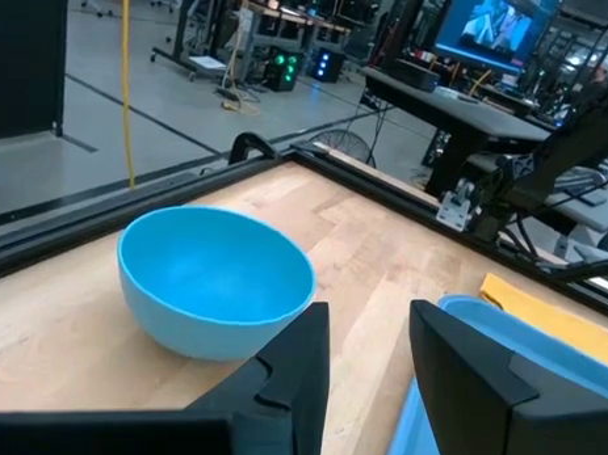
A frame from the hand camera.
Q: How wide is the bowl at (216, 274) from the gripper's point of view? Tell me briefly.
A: I'd estimate 14 cm.
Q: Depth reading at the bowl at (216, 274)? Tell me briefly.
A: The bowl at (216, 274) sits about 39 cm away.
